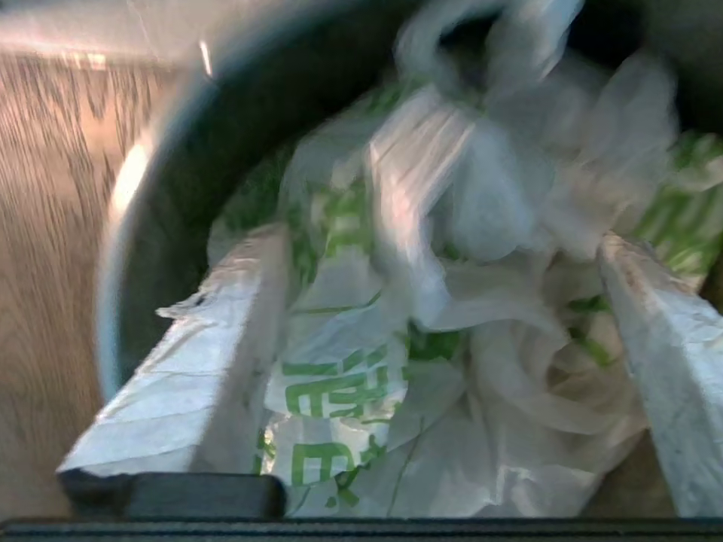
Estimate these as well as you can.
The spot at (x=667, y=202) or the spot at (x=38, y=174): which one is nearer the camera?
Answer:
the spot at (x=667, y=202)
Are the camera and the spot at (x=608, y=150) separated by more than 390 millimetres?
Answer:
no
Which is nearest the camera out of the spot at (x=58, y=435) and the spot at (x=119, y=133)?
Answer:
the spot at (x=119, y=133)
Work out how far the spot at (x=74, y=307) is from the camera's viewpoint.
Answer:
506 millimetres
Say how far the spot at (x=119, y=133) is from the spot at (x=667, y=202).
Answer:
425 millimetres
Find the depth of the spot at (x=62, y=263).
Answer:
491 millimetres
